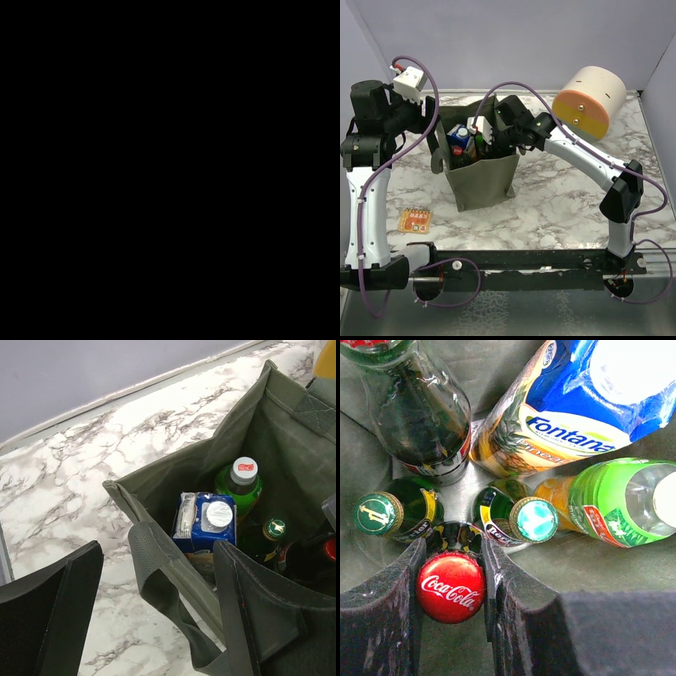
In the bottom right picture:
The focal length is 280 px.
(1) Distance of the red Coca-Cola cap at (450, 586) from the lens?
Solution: 102 mm
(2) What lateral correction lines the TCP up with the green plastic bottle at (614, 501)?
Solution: right 98 mm
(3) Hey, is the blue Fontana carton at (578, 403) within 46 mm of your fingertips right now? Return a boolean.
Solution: false
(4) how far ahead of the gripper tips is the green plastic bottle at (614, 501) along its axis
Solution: 29 mm
